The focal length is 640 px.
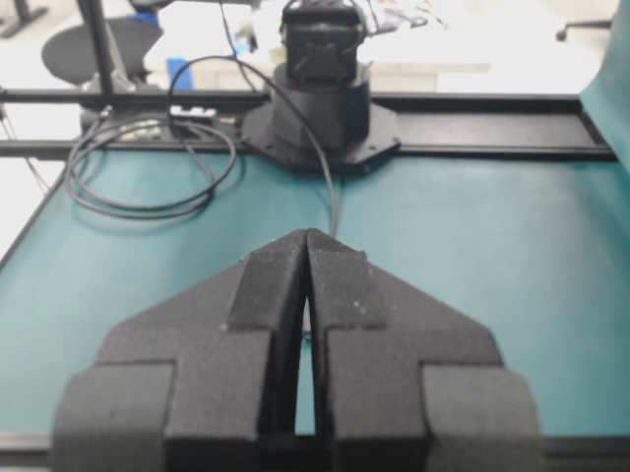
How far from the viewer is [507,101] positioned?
758 millimetres

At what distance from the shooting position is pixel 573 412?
43.1 cm

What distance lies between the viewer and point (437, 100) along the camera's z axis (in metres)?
0.758
